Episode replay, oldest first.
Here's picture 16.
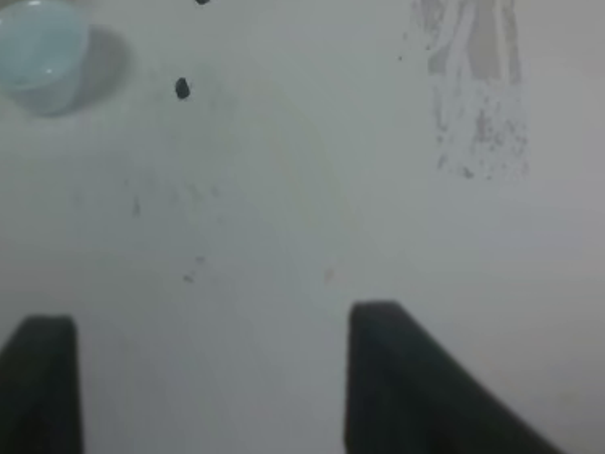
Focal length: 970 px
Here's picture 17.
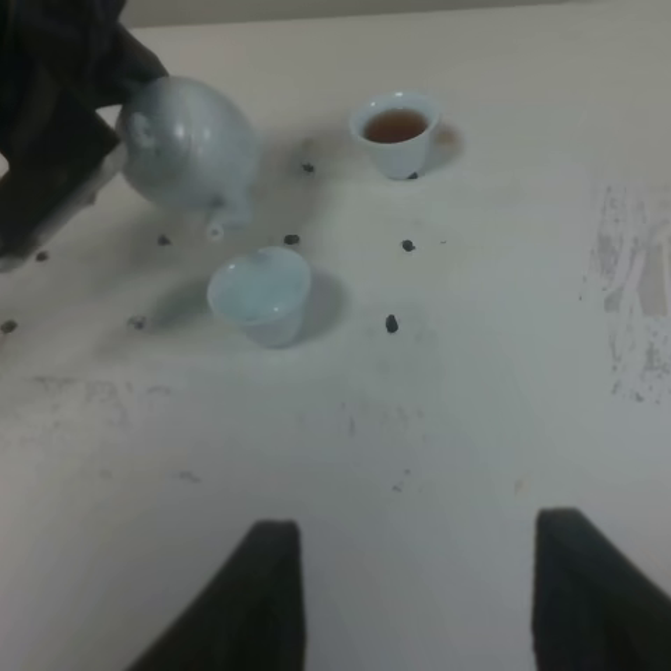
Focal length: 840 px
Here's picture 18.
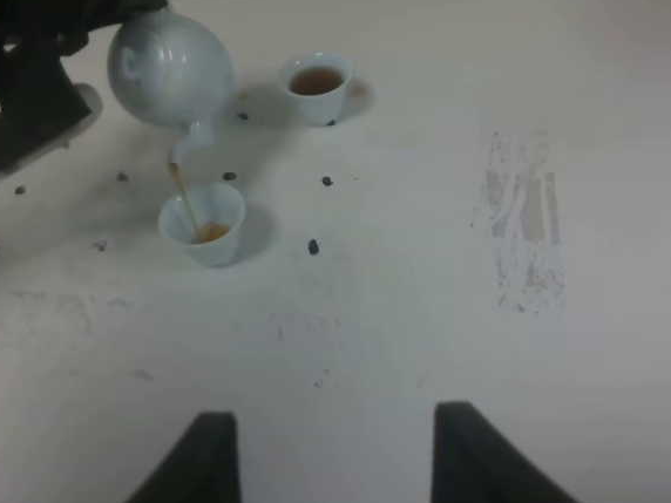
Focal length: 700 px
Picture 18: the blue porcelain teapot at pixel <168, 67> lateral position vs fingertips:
left by 7.9 centimeters
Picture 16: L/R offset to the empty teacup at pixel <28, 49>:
left by 7.3 centimeters
